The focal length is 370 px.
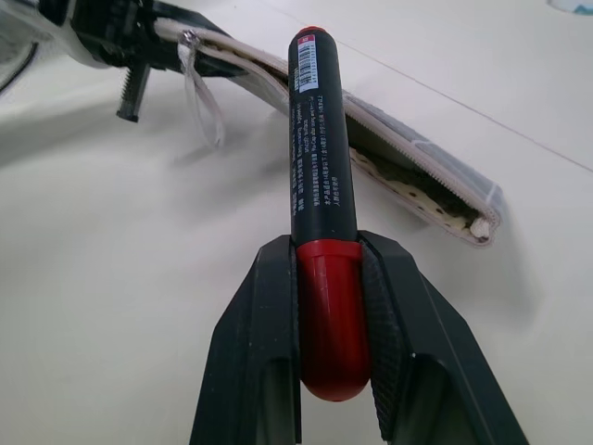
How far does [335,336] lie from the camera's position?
2.92 inches

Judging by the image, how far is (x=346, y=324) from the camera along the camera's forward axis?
0.247 ft

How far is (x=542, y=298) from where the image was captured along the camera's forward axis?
0.598 feet

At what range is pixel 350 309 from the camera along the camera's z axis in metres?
0.077

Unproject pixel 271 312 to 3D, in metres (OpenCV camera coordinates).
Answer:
(-0.004, 0.016, 0.064)

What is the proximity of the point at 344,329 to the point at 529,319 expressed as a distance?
0.479ft

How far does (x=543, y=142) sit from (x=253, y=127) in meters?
0.222

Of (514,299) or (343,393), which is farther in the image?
(514,299)

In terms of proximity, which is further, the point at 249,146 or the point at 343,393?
the point at 249,146

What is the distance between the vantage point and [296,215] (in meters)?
0.096

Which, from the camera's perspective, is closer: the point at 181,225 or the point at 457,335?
the point at 457,335

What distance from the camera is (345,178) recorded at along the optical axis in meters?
0.100

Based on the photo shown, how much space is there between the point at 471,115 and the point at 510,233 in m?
0.140

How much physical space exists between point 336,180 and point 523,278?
14.7cm

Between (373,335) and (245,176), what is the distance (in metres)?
0.187

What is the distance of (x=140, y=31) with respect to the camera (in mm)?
211

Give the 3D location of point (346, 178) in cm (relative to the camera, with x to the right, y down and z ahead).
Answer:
(1.5, -1.1, 10.1)

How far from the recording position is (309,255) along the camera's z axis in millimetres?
85

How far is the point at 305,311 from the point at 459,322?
0.100ft

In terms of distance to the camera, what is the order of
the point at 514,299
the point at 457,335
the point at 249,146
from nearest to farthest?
the point at 457,335, the point at 514,299, the point at 249,146

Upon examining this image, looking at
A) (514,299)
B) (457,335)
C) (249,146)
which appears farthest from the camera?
(249,146)

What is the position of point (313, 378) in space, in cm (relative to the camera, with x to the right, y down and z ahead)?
(0.4, 3.2, 7.3)

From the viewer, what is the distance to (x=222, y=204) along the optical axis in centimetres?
23.0
